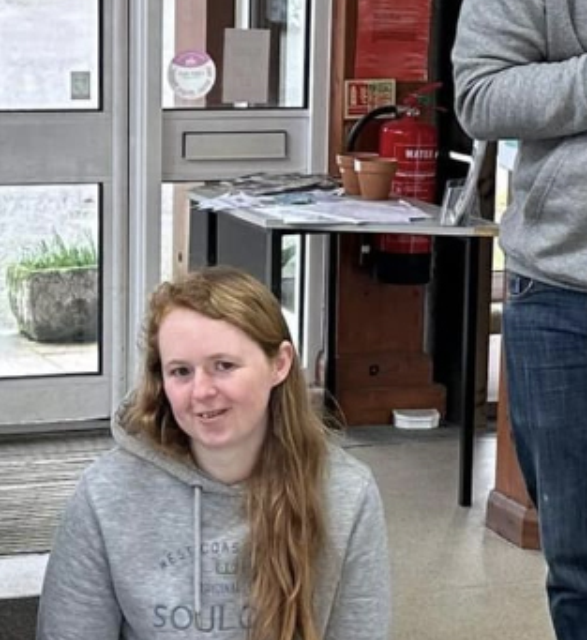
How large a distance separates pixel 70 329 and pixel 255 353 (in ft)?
10.6

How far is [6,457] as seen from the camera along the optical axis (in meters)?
5.40

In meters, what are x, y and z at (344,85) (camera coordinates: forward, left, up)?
(5.62, -0.14, 0.64)

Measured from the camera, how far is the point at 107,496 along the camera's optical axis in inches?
101

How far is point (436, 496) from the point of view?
5040 millimetres

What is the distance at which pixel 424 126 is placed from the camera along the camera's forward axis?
547cm

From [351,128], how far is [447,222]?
0.88m

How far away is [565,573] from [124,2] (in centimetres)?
298

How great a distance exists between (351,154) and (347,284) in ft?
1.39

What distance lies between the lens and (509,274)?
2968 mm

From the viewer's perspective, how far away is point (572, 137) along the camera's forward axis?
2761mm

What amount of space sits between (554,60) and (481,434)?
2.97 metres

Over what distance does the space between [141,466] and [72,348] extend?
3125 mm

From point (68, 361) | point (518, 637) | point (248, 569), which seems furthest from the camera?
point (68, 361)

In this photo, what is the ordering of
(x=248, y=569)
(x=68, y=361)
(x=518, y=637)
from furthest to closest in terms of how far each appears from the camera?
1. (x=68, y=361)
2. (x=518, y=637)
3. (x=248, y=569)

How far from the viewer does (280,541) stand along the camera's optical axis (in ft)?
8.21

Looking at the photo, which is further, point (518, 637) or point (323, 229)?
point (323, 229)

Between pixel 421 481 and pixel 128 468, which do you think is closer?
pixel 128 468

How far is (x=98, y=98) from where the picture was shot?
5557mm

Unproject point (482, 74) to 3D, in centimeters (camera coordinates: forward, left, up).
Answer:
(278, -25, 33)

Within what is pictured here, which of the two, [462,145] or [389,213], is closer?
[389,213]

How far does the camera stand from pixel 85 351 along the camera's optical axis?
5.69 m

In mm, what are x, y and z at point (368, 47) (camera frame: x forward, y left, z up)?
(5618, -203, 736)
